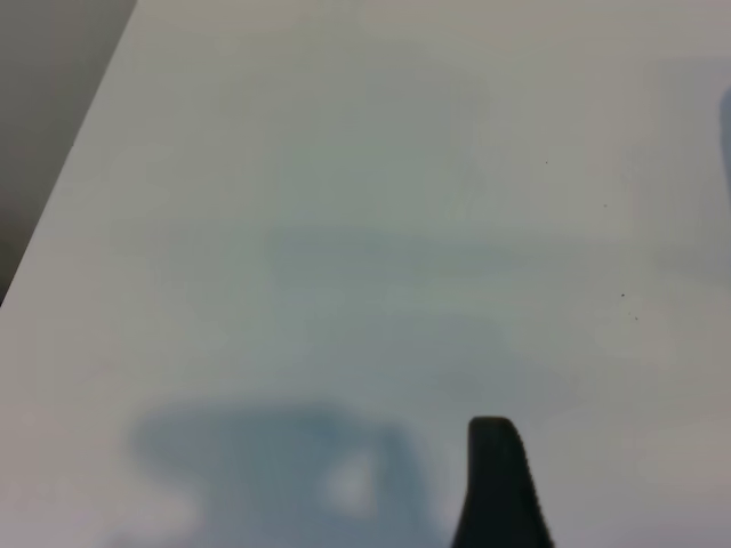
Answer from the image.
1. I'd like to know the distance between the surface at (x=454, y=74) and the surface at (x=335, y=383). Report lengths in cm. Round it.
24 cm
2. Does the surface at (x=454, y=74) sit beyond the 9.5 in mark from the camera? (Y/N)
Y
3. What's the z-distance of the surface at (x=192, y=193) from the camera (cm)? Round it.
36 cm
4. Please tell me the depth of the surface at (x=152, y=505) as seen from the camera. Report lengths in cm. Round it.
27 cm
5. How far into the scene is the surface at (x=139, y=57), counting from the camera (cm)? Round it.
42 cm
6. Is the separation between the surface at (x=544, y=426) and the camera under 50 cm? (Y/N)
Y
